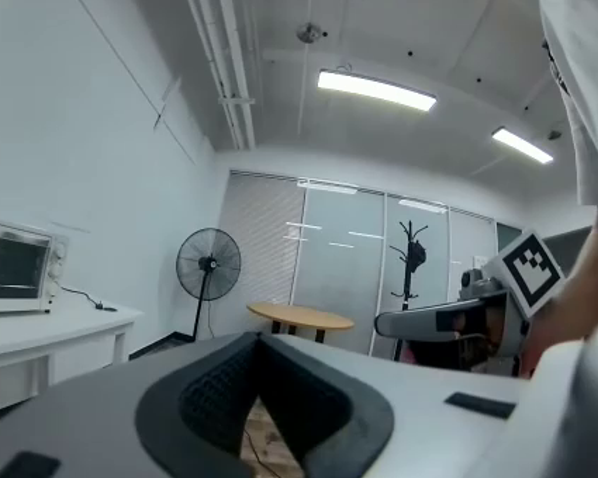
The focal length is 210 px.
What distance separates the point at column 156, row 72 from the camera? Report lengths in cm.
It's roughly 115.2 centimetres from the lens.
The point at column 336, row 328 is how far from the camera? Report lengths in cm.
That's 156.9 centimetres.
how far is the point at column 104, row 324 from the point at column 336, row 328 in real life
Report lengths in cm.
Roughly 146.3 centimetres in a straight line.
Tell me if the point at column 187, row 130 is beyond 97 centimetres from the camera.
yes
